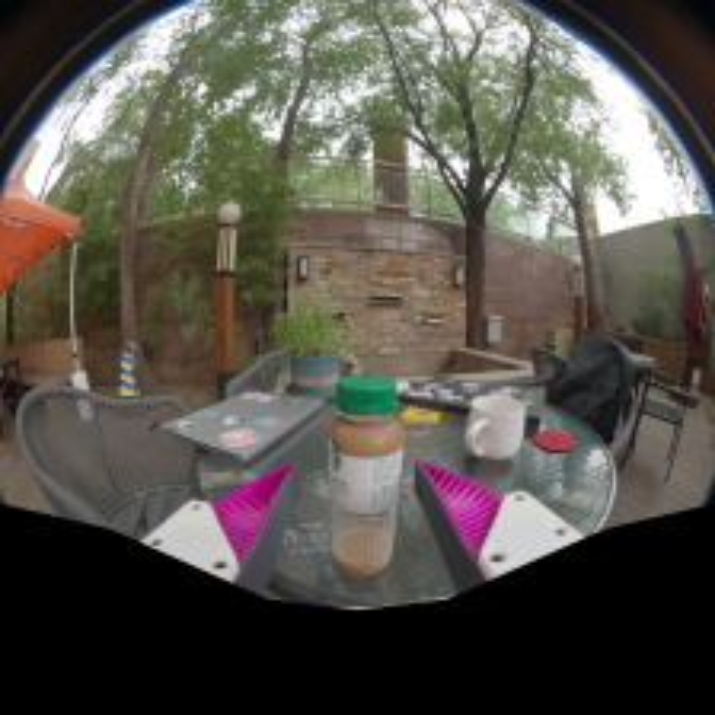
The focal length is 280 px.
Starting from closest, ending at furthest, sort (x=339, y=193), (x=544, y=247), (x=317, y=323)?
(x=317, y=323), (x=339, y=193), (x=544, y=247)

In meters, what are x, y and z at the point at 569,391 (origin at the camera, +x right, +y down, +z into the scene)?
(0.669, 0.110, 0.687)

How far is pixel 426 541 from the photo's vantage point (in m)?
0.225

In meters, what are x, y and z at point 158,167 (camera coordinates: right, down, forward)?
(-2.505, -2.364, 2.108)

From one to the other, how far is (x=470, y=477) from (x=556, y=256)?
6.447m

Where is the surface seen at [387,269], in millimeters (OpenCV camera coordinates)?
(409, -1188, 3697)

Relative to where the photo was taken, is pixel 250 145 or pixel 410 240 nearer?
pixel 250 145

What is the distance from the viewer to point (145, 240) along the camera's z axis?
2324 mm

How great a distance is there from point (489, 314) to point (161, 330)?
189.20 inches

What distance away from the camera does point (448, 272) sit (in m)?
3.980

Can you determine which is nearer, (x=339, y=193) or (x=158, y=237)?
(x=158, y=237)

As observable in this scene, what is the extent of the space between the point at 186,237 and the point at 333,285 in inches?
76.49

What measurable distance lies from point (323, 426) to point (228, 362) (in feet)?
7.056

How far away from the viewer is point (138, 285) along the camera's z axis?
7.867 ft

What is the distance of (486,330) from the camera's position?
168.63 inches

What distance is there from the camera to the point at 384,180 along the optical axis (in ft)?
11.545

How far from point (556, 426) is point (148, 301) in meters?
3.551

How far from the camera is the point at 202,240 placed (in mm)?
2510

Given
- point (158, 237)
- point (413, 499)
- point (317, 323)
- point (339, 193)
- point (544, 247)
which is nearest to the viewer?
point (413, 499)

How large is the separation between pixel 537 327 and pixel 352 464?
576.1 centimetres

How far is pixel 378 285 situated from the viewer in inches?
145.35

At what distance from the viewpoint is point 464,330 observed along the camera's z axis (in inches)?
164.83

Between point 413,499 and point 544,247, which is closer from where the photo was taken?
point 413,499
